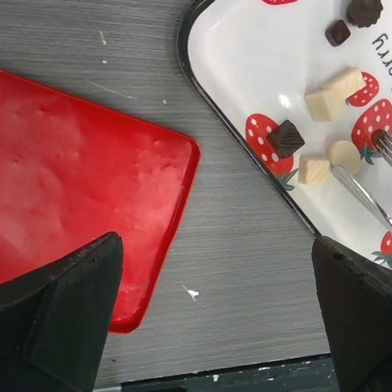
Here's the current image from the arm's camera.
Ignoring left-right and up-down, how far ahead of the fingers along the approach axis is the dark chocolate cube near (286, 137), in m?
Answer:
Estimated 0.163 m.
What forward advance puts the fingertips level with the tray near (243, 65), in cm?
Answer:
Looks like 20.0 cm.
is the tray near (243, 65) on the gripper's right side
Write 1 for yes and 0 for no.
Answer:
1
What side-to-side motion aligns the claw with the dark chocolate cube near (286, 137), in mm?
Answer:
Something like 60 mm right.
